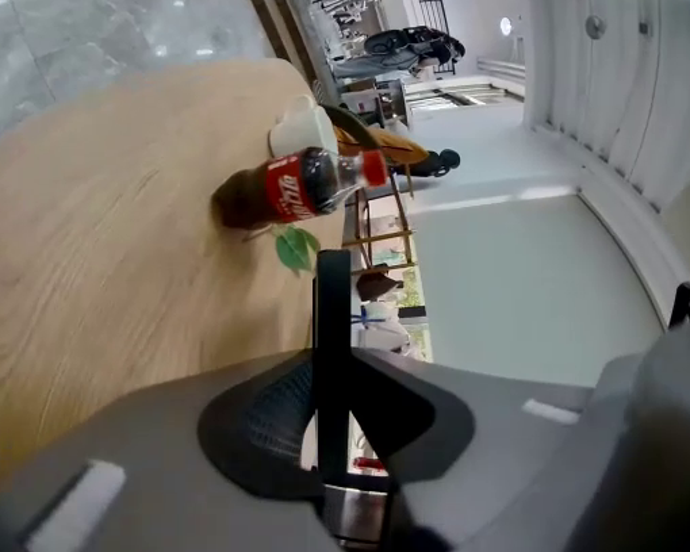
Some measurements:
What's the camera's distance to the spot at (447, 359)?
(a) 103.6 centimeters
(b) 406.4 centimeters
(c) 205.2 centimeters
a

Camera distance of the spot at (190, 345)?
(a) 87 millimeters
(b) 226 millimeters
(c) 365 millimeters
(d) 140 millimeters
d

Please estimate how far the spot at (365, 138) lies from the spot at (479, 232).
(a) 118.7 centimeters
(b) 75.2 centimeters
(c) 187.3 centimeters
a

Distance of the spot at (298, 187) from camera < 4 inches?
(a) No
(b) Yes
a

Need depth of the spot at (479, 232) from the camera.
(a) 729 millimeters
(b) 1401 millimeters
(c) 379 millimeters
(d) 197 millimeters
b

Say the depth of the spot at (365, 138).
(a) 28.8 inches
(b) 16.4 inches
a

